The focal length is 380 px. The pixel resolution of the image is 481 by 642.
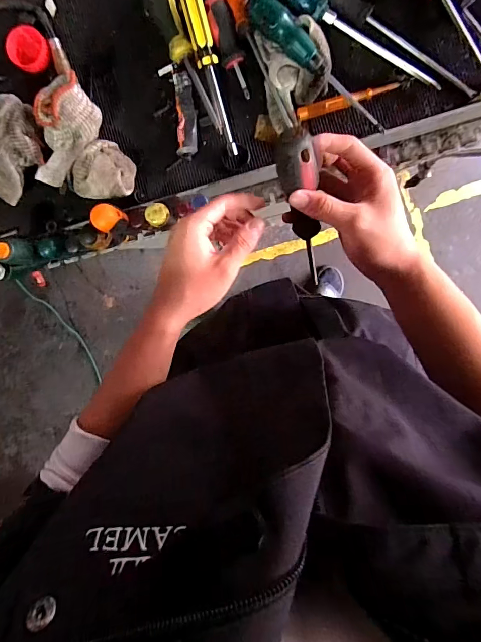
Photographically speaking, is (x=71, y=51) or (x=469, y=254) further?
(x=469, y=254)

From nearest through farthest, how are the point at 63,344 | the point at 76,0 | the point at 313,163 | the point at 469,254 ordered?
the point at 313,163 < the point at 76,0 < the point at 469,254 < the point at 63,344

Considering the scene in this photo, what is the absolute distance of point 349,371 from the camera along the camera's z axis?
0.965ft

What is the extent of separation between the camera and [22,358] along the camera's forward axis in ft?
5.152

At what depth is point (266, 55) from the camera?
0.407 m

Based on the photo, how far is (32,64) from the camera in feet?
1.388

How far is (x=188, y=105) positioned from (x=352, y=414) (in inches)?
14.99

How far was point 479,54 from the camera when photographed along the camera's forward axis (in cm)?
39.1

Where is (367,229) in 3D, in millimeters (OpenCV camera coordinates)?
(108, -80, 329)

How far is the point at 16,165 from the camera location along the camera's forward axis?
1.340ft

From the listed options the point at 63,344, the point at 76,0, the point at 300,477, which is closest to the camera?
the point at 300,477

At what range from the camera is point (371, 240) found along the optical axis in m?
0.333

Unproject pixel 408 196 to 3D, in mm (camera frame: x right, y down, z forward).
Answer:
(589, -443, 1353)

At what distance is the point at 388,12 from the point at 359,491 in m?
0.497

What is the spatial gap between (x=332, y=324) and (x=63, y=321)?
136.8cm

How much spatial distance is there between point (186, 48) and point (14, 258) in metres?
0.303

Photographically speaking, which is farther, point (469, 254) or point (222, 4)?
point (469, 254)

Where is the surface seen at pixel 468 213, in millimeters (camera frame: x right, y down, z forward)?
(809, -389, 1383)

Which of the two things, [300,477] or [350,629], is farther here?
[350,629]

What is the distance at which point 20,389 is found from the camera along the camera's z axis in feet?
5.239

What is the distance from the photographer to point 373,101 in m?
0.411

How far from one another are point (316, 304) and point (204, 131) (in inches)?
9.53

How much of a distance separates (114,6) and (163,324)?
1.305ft
